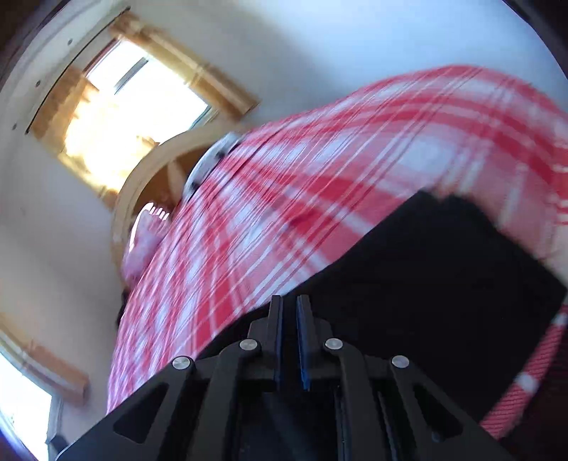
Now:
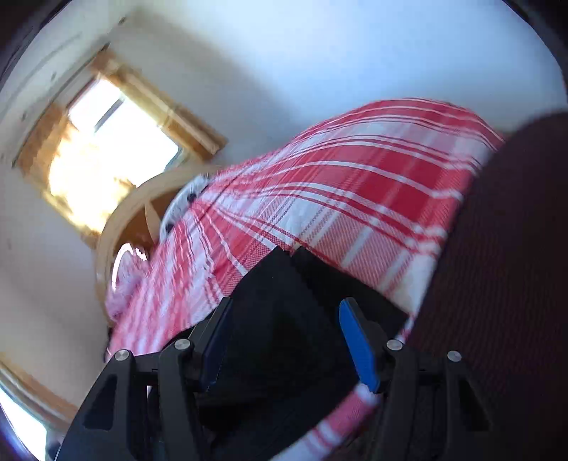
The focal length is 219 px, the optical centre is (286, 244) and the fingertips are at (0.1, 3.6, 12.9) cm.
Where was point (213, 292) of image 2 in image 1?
[295, 251]
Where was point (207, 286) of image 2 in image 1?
[280, 243]
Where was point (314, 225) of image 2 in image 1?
[456, 168]
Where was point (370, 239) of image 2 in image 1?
[522, 200]
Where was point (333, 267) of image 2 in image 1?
[492, 224]
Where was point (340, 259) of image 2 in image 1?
[497, 215]
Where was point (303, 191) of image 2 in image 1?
[420, 133]
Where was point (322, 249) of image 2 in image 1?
[477, 198]
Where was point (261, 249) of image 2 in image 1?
[380, 194]
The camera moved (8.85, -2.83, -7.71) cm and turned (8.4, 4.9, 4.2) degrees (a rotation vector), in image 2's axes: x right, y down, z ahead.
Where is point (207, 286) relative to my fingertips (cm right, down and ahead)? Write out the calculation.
Match in image 1: (280, 243)
Lens distortion: too large to triangulate
Estimated depth ≈ 29.7 cm
Right of the camera ≈ -11.3 cm
Down from the camera ≈ 6.1 cm
Offset = (right, down, depth) - fingertips = (-11.3, 6.1, 29.7) - (0.1, 3.6, 12.9) = (-11.4, 2.5, 16.8) cm
Is that point where the fingertips would close? no
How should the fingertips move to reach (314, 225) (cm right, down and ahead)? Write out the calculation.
Match in image 1: (456, 168)
Lens distortion: too large to triangulate
Estimated depth ≈ 22.0 cm
Right of the camera = (x - centre x) · depth / focal length = (314 - 286) · 22.0 / 219 = 2.8 cm
Down from the camera = (y - centre y) · depth / focal length = (225 - 244) · 22.0 / 219 = -1.9 cm
Offset = (right, down, depth) - fingertips = (2.8, -1.9, 22.0) - (0.1, 3.6, 12.9) = (2.7, -5.5, 9.1) cm
Is that point where the fingertips would close? no
